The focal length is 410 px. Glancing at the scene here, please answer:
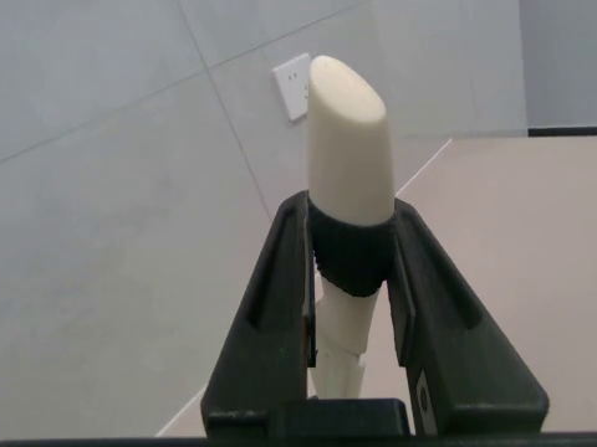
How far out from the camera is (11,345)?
16.08 inches

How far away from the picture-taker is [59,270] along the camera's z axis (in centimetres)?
42.9

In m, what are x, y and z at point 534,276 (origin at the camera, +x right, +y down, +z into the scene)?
(0.337, 0.076, 0.559)

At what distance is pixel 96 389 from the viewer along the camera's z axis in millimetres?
474

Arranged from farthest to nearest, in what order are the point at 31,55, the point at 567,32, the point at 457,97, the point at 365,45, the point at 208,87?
1. the point at 567,32
2. the point at 457,97
3. the point at 365,45
4. the point at 208,87
5. the point at 31,55

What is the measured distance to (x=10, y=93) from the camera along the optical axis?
1.249 feet

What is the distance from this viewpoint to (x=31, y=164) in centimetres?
40.0

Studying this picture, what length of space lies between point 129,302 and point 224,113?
26.7cm

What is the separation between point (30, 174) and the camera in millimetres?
400

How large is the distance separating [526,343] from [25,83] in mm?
599

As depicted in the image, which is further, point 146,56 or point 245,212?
point 245,212

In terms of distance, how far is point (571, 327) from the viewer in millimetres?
465

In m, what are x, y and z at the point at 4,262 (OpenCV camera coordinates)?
(-0.281, 0.038, 0.395)

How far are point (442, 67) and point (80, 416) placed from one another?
97.2 cm

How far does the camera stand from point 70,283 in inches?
17.28

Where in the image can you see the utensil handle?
(347, 118)

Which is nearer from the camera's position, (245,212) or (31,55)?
(31,55)

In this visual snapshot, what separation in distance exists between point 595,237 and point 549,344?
9.47 inches
